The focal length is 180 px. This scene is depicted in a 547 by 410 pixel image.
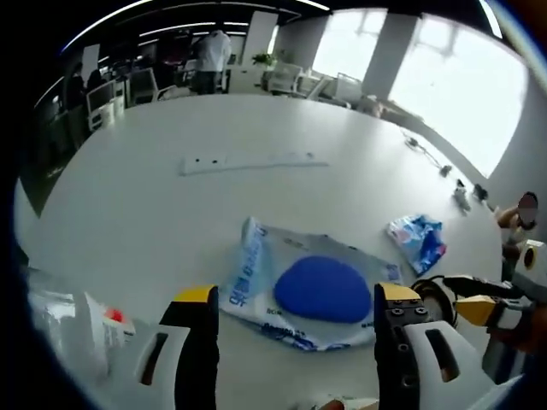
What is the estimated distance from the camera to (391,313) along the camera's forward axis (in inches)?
2.49

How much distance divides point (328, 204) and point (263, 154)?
165 millimetres

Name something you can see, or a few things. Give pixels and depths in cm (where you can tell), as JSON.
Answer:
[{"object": "clear plastic bottle", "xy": [73, 329]}, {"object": "long white strip", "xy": [253, 161], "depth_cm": 32.2}, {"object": "large white counter", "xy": [154, 213], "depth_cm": 19.7}]

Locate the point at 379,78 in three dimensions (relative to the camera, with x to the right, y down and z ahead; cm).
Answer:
(133.5, -202.2, 196.6)

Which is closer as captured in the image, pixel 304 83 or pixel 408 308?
pixel 408 308

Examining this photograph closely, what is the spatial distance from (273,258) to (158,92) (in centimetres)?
237.7

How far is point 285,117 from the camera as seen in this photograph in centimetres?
53.8

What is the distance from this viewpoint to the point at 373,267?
210 mm

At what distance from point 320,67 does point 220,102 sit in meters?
3.815

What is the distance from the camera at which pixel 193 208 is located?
220 millimetres

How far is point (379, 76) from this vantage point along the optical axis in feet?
6.410

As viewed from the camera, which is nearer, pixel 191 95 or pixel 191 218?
pixel 191 218

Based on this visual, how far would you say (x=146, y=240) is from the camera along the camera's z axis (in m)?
0.169

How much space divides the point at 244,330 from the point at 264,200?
176 millimetres

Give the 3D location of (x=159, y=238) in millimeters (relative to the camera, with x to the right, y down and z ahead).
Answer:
(-161, 34, 177)

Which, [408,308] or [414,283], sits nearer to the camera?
[408,308]

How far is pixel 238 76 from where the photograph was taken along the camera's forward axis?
2117 millimetres

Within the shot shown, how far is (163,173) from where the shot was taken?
0.823 feet
